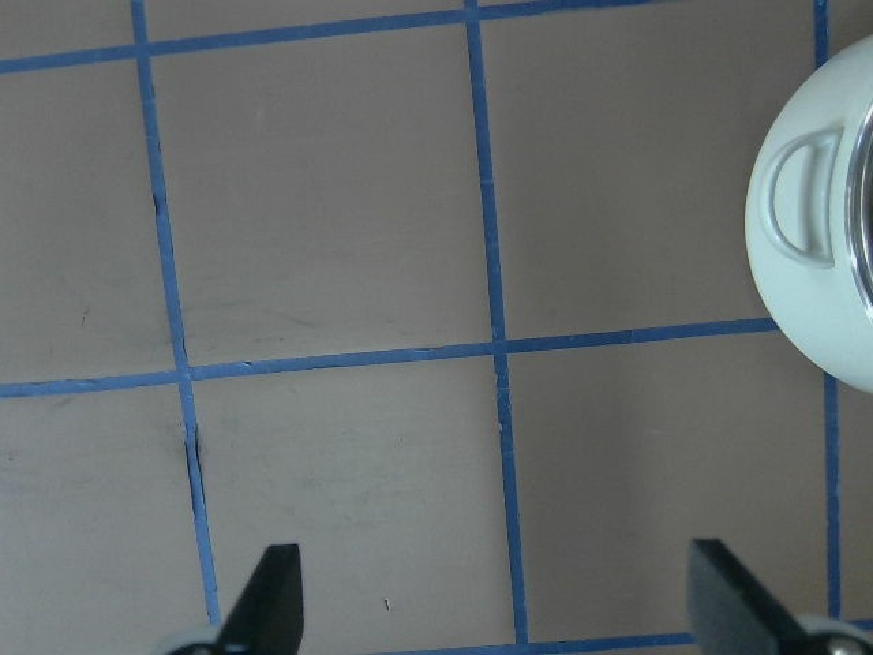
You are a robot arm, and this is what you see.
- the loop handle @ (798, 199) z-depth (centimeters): 34.8
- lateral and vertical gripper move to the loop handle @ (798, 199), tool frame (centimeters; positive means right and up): +18.6, +10.9
